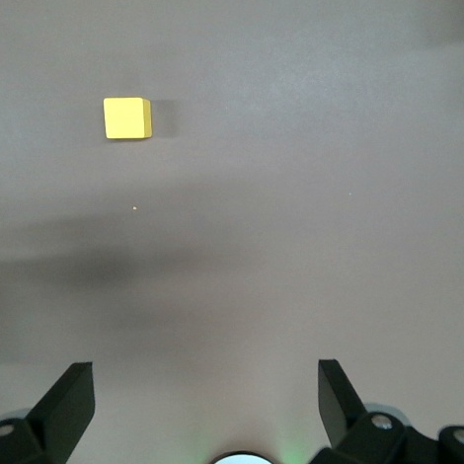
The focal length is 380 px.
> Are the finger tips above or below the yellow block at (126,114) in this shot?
below
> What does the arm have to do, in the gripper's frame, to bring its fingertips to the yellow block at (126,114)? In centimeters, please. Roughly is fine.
12 to the left / 17 up / 33 forward
